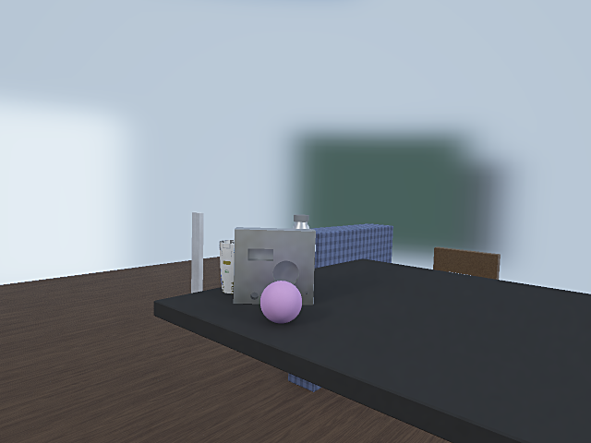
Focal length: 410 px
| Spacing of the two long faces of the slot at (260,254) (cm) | 2 |
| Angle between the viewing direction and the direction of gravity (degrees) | 86 |
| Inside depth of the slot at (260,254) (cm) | 2 |
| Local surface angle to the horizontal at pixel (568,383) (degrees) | 0 |
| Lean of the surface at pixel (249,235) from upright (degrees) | 0 |
